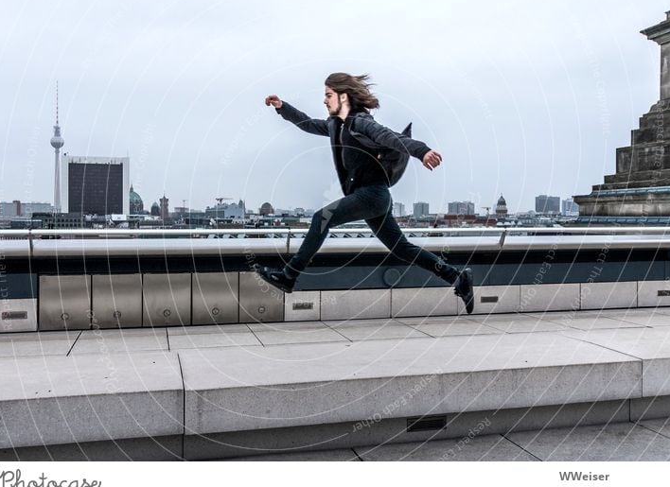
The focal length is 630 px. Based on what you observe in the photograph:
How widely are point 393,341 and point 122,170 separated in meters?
3.20

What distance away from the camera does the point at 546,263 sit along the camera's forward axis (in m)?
9.07

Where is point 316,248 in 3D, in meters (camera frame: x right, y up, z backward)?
(-0.17, -0.04, -5.73)

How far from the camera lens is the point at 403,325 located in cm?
776

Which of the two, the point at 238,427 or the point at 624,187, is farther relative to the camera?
the point at 624,187

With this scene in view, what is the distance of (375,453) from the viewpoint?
477 cm

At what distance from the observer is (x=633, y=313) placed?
8.84 m

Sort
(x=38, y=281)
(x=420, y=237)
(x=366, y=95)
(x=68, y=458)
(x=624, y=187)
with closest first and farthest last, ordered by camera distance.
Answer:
(x=68, y=458), (x=366, y=95), (x=38, y=281), (x=420, y=237), (x=624, y=187)

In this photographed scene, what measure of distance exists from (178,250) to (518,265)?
4660 mm

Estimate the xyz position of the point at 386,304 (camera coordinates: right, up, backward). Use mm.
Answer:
(679, -797, -8341)

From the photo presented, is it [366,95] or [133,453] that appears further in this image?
[366,95]

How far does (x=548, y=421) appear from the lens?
5.35 metres

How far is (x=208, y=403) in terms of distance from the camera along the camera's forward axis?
14.4ft

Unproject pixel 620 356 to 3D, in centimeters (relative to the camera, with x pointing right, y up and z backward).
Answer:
(254, -100, -566)

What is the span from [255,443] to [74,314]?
137 inches

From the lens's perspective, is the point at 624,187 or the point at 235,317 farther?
the point at 624,187

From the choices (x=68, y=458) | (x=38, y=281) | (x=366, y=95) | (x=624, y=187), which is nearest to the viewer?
(x=68, y=458)

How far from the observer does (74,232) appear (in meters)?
6.86

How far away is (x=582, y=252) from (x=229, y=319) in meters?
5.10

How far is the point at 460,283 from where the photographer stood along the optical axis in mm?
6158

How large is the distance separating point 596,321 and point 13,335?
6884 millimetres

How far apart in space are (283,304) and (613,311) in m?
4.77

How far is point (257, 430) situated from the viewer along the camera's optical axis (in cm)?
469
